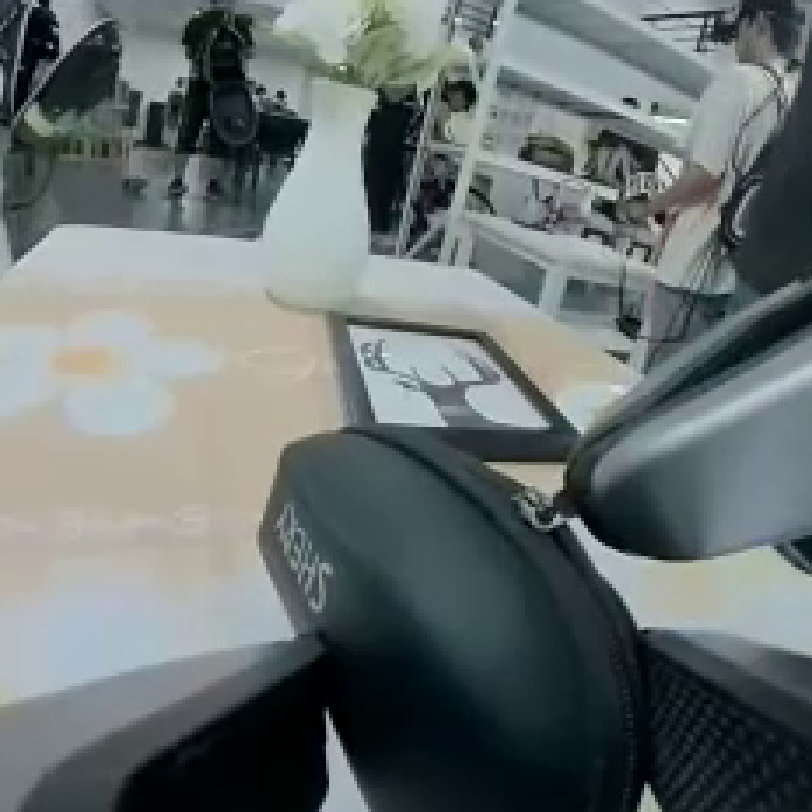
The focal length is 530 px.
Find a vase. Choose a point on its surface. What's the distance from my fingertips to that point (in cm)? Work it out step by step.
Where the fingertips would meet: at (521, 630), depth: about 11.0 cm
Vase: at (313, 229), depth: about 44.4 cm
Forward = object depth - fingertip depth = 44.4 - 11.0 = 33.4 cm
Right of the fingertips: about -15.9 cm
Down from the fingertips: about -19.3 cm
Distance = sqrt(forward^2 + right^2 + down^2) = sqrt(33.4^2 + (-15.9)^2 + (-19.3)^2) = 41.7 cm
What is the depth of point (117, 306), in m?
0.37
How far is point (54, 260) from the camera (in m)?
0.43
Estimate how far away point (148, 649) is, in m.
0.14
